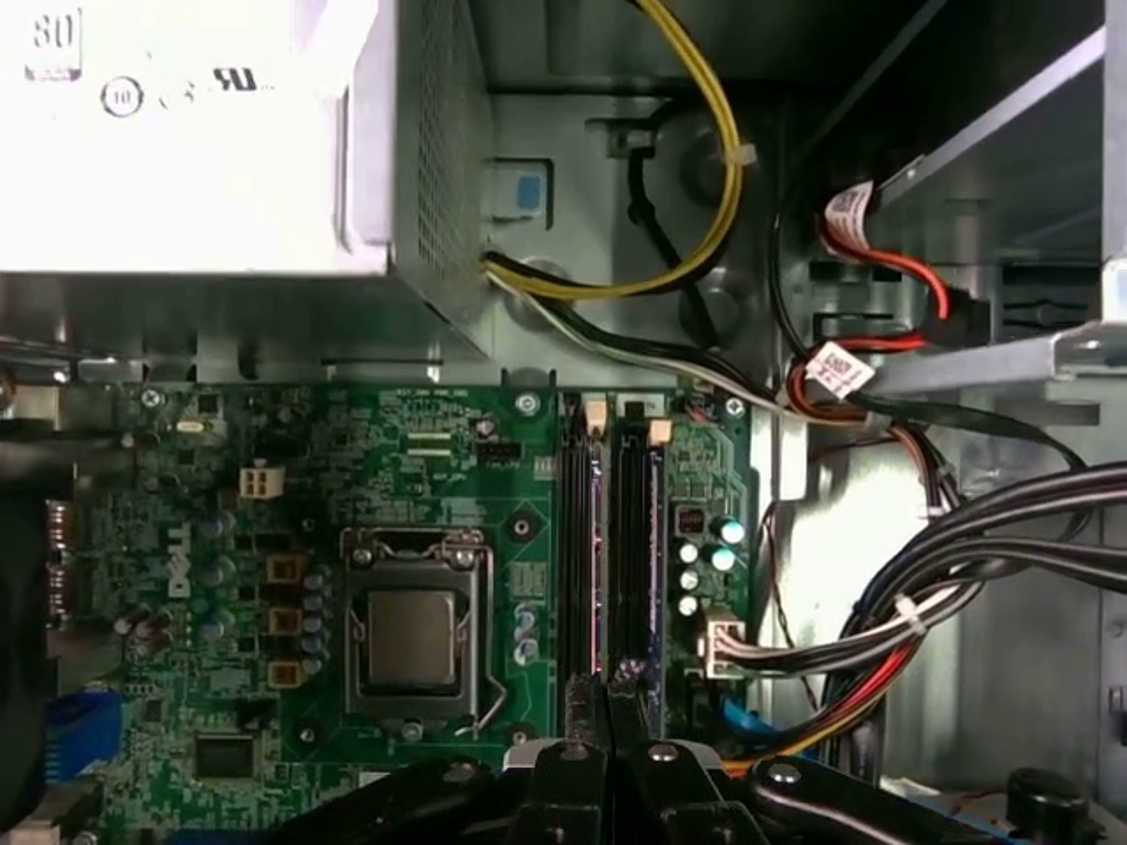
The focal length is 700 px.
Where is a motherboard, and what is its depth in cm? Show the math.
Location: (349, 581)
Endpoints: (69, 614), (747, 614)
Span in pixels = 747 − 69 = 678 px
Actual span ≈ 23.9 cm
Distance from the camera = focal length × actual span / span in pixels = 700 × 23.9 / 678 = 24.7 cm
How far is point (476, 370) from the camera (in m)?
0.254
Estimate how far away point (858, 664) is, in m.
0.196
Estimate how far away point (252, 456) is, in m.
0.246
